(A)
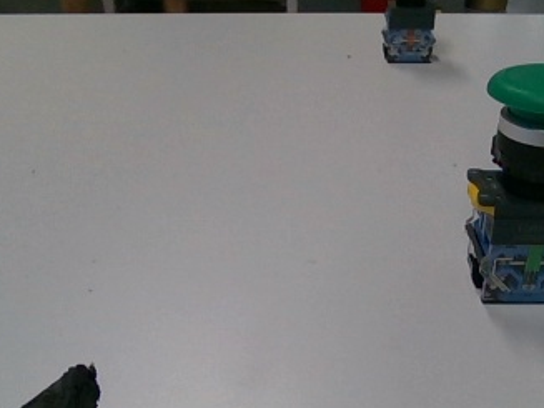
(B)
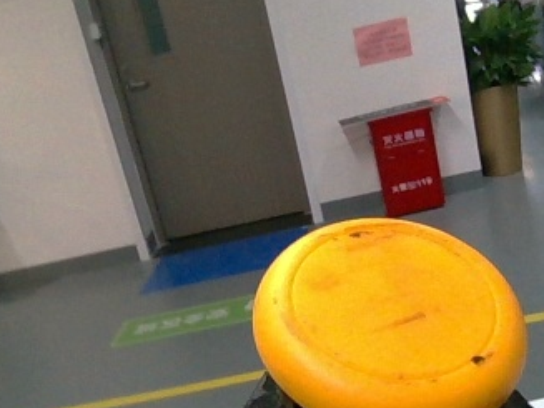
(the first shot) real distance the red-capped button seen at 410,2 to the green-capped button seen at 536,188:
28.7 centimeters
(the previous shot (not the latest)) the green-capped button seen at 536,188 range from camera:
21.5 centimeters
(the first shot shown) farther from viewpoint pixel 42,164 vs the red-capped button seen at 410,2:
the red-capped button seen at 410,2
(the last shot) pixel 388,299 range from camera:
8.6 centimeters
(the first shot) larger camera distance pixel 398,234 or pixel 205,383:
pixel 398,234
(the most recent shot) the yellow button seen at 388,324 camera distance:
8.2 centimeters
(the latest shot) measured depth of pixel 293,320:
8.3 centimeters
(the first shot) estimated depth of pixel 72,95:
44.0 centimeters
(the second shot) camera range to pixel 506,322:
8.3 centimeters
